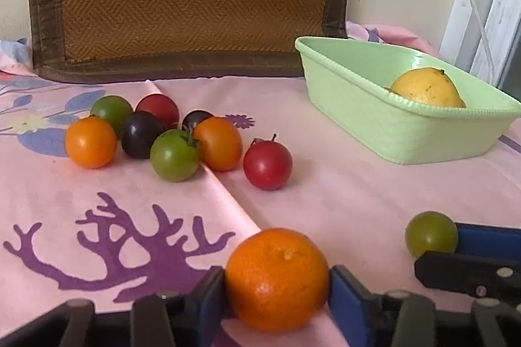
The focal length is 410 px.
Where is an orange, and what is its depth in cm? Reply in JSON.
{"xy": [277, 279], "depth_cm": 13.9}
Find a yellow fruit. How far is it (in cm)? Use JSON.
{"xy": [427, 87], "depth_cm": 30.1}
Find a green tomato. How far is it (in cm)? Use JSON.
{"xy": [431, 235], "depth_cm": 18.8}
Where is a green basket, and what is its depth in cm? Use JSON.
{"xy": [405, 138], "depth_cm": 27.5}
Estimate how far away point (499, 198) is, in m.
0.281
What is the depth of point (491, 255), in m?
0.190
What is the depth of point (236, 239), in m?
0.195
